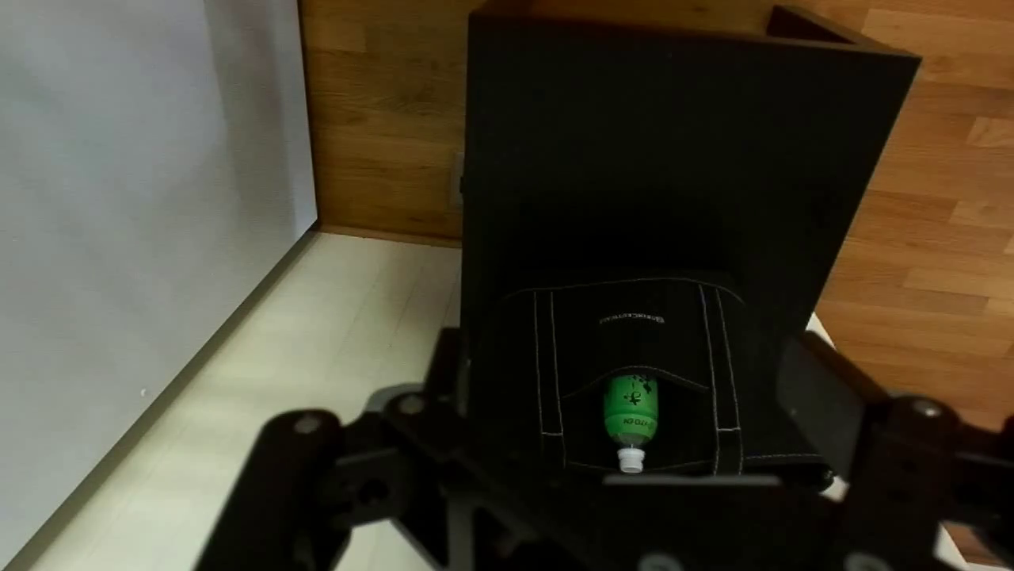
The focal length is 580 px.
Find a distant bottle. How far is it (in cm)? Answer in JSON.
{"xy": [630, 412], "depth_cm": 68.0}
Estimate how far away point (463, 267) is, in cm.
88.7
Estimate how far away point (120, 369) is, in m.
0.780
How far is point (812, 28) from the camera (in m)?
0.901
